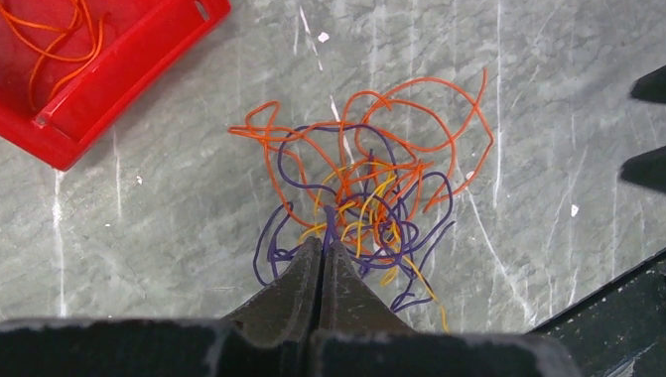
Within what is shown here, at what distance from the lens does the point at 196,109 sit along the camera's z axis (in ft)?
0.83

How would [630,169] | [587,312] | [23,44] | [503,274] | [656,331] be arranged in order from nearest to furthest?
[630,169] → [23,44] → [503,274] → [587,312] → [656,331]

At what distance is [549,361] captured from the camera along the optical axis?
0.03 metres

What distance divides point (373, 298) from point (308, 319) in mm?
17

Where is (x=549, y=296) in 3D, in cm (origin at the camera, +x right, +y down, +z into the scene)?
(17.4, 8.6, 33.5)

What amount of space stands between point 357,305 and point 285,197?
18.5cm

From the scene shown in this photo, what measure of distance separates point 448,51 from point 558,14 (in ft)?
0.38

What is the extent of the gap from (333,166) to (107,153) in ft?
0.43

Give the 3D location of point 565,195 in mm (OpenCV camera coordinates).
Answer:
(190, 6, 343)

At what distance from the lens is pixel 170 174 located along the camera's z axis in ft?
0.81

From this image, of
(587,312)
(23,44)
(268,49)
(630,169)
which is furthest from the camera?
(587,312)

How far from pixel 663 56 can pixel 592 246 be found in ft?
0.64

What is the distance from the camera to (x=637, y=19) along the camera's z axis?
0.37 m

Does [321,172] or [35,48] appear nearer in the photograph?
[35,48]

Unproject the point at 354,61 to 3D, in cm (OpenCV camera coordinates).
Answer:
(1.5, -8.4, 28.5)

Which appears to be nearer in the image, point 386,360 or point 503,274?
point 386,360

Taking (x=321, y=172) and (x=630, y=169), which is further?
(x=321, y=172)

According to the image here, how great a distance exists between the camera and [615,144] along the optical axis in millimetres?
362

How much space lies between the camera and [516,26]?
0.33 m

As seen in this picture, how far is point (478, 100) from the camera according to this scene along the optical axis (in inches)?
12.46

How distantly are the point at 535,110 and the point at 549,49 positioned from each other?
0.05 meters

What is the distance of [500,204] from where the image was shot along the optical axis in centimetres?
32.2

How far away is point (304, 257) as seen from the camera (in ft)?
0.40
